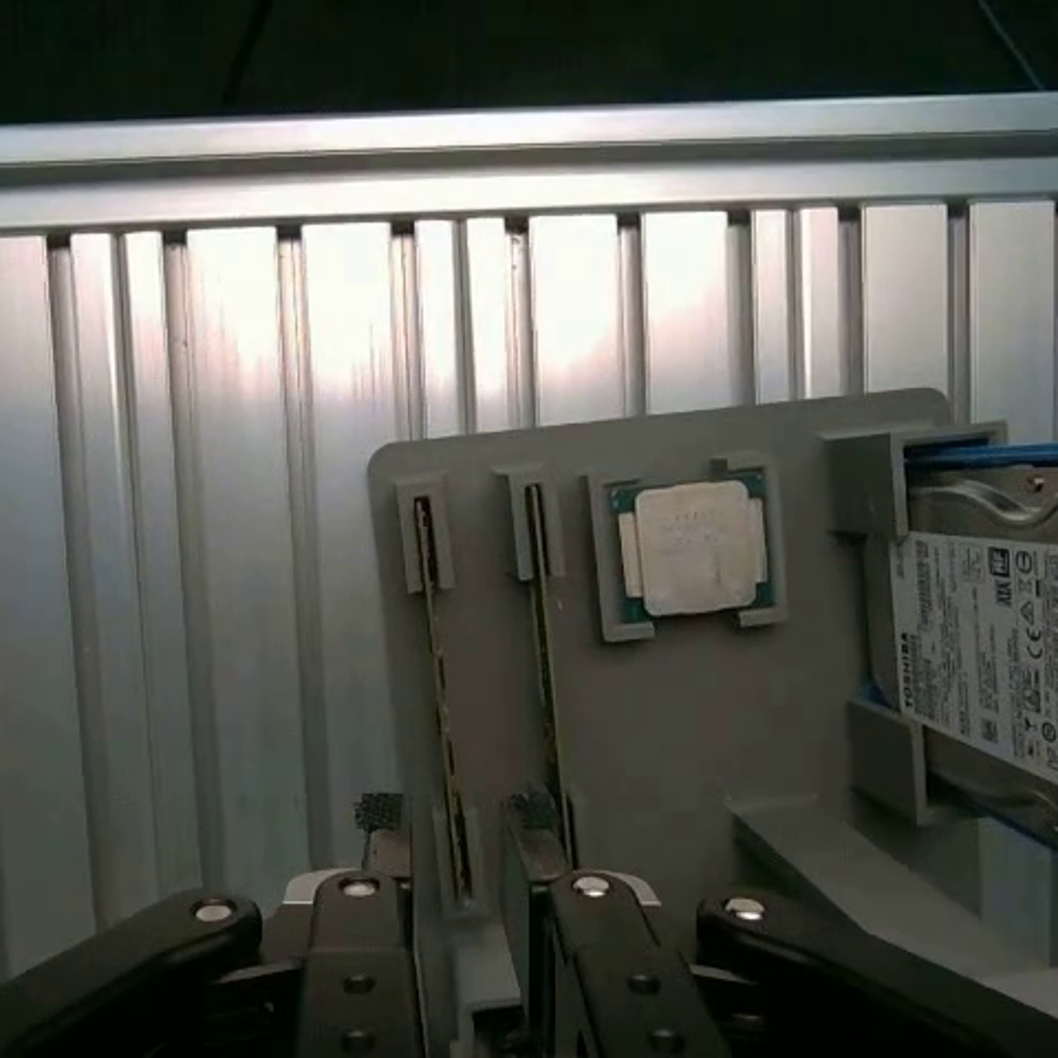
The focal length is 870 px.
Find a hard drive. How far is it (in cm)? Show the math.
Pixel: (988, 651)
Edges: (994, 448), (994, 812)
Apparent size = 812 - 448 = 364 px
Physical size ≈ 10.3 cm
Depth = focal length * physical size / apparent size = 870 * 10.3 / 364 = 24.6 cm
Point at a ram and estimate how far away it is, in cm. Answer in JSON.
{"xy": [444, 708], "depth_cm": 30.0}
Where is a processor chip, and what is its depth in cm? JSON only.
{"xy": [695, 549], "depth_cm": 29.1}
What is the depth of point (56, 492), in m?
0.303
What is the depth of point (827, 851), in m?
0.271
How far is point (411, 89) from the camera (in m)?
1.073
